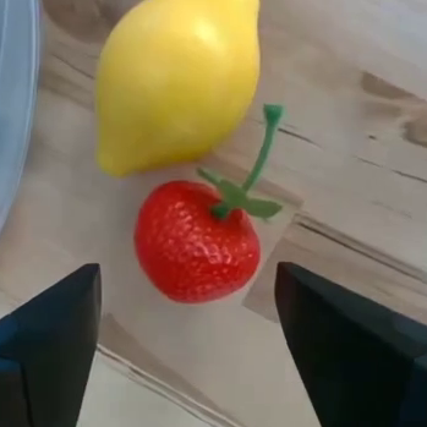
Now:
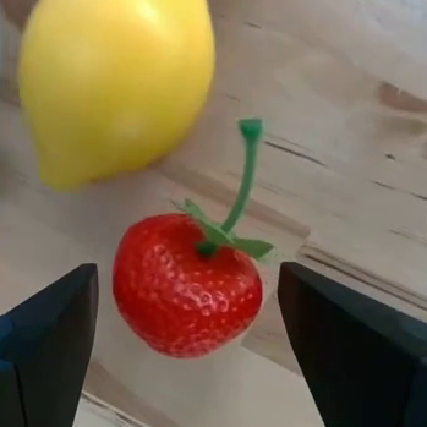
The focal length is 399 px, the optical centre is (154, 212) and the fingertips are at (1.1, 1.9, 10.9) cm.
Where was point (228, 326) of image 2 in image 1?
[228, 276]
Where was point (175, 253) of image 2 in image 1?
[193, 211]
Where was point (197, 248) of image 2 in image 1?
[212, 210]
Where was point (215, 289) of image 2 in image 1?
[222, 244]
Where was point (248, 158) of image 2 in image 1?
[267, 135]
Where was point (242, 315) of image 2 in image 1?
[242, 269]
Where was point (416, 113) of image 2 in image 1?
[395, 99]
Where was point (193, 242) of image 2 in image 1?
[209, 205]
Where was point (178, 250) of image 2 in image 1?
[195, 209]
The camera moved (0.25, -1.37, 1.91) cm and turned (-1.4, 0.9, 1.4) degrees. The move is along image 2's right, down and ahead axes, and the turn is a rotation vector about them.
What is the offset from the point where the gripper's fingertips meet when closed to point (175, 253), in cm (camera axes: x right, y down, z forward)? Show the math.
Match in image 1: (193, 211)
Lens distortion: small
Without the rotation = (193, 211) rotated by (1.4, -0.9, -1.4) degrees = (187, 200)
Disparity in y = 200 - 253 = -53 px
Pixels from centre = 200 - 212 = -12 px
Depth = (focal length × move down - pixels from centre × move ahead) / disparity = (399 × (-1.37) - (-12) × 1.91) / (-53) = (-546.63 - (-22.92)) / (-53) = -523.71 / (-53) = 9.9 cm
Right of the camera = (x - centre x) × depth / focal length = (175 - 154) × 9.9 / 399 = 0.5 cm
Down from the camera = (y - centre y) × depth / focal length = (253 - 212) × 9.9 / 399 = 1.0 cm
From the fingertips = (right, down, depth) - fingertips = (0.5, 1.0, 9.9) - (1.1, 1.9, 10.9) = (-0.6, -0.9, -1.0) cm
Between the fingers? maybe
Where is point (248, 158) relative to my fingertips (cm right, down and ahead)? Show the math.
Match in image 1: (267, 135)
Lens distortion: small
Without the rotation = (267, 135) rotated by (1.4, -0.9, -1.4) degrees = (259, 123)
Disparity in y = 123 - 158 = -35 px
Pixels from centre = 123 - 212 = -89 px
Depth = (focal length × move down - pixels from centre × move ahead) / disparity = (399 × (-1.37) - (-89) × 1.91) / (-35) = (-546.63 - (-169.99)) / (-35) = -376.64 / (-35) = 10.8 cm
Right of the camera = (x - centre x) × depth / focal length = (248 - 154) × 10.8 / 399 = 2.5 cm
Down from the camera = (y - centre y) × depth / focal length = (158 - 212) × 10.8 / 399 = -1.5 cm
From the fingertips = (right, down, depth) - fingertips = (2.5, -1.5, 10.8) - (1.1, 1.9, 10.9) = (1.4, -3.4, -0.1) cm
Between the fingers? no
